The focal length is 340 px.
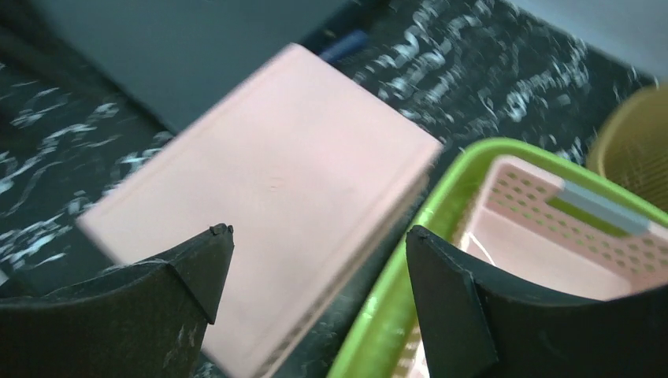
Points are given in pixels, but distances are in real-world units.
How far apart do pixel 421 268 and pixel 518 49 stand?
0.50 m

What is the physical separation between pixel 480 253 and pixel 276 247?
0.22 m

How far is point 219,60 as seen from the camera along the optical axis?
15.69 inches

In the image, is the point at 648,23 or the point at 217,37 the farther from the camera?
the point at 648,23

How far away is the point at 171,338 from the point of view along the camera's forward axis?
0.09m

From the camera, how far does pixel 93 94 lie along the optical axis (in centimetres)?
42.1

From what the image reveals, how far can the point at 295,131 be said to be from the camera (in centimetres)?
32.0

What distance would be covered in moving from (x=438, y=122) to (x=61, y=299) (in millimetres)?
428

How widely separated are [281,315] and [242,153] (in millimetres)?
144

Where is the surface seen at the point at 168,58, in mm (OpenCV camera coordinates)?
(-194, -156, 395)

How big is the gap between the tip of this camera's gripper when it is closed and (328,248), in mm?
133

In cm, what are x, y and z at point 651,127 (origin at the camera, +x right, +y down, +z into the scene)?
(35.1, -7.2, 37.4)

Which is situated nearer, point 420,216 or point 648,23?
point 420,216

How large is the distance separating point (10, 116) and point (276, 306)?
0.41 m

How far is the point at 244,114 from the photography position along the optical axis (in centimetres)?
32.4

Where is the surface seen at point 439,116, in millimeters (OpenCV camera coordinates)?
(136, -99, 440)

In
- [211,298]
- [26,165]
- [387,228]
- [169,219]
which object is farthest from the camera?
[26,165]

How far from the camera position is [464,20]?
0.51 m

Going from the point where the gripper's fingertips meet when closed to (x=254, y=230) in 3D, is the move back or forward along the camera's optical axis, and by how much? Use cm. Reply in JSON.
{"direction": "forward", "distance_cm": 13.2}

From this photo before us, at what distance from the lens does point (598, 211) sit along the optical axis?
1.005 feet

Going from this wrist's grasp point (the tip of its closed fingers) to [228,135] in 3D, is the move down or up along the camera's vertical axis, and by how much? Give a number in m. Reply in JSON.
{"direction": "up", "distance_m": 0.071}

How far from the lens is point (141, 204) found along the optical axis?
0.930ft

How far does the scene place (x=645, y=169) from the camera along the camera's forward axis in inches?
14.10

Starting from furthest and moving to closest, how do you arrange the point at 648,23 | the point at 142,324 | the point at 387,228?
the point at 648,23 > the point at 387,228 > the point at 142,324

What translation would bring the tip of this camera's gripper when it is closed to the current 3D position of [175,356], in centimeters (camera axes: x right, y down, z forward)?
(-3.7, 2.9, -5.4)

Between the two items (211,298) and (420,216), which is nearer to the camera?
(211,298)

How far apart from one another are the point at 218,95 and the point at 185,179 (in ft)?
0.42
